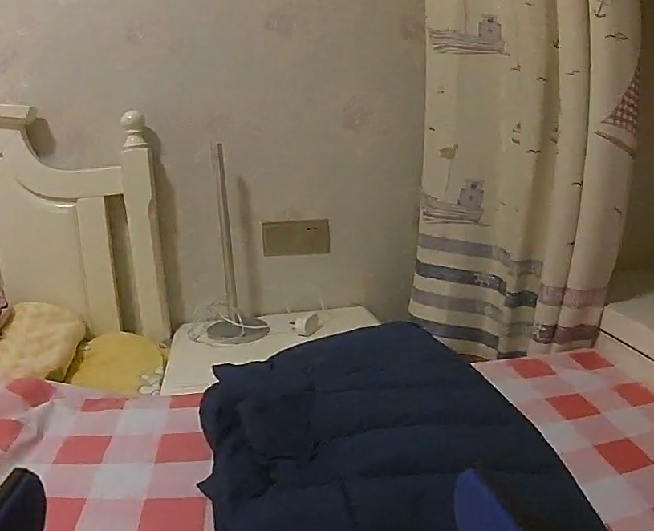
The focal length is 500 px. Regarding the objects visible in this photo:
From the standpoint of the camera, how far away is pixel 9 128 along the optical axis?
1.067 meters

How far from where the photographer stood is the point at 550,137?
2.687 feet

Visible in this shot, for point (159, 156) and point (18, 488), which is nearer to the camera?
point (18, 488)

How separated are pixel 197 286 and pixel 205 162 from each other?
1.110 ft

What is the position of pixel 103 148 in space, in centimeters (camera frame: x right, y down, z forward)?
(-57.0, -32.3, 118.3)

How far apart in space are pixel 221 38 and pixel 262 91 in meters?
0.185

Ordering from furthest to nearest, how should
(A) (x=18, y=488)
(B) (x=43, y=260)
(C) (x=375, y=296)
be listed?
(C) (x=375, y=296), (B) (x=43, y=260), (A) (x=18, y=488)

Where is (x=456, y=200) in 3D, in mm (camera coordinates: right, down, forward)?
(285, -146, 1061)

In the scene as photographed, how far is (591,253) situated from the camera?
0.674 meters

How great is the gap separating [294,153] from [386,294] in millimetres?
478

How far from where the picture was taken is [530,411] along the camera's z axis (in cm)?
51.9

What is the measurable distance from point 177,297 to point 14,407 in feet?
2.686

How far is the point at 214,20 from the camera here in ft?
3.864

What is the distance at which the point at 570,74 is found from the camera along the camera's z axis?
0.652 metres

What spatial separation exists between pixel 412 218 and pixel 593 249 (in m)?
0.747

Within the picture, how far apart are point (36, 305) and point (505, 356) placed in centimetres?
113.0

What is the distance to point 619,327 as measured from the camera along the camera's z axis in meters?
0.665

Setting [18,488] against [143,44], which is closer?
[18,488]

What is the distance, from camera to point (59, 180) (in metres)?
1.126

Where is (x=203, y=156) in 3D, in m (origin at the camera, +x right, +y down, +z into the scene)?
(-0.313, -0.292, 1.245)

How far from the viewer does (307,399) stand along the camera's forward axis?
1.230 ft

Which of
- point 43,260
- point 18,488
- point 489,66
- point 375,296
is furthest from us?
point 375,296

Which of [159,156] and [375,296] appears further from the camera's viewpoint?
[375,296]
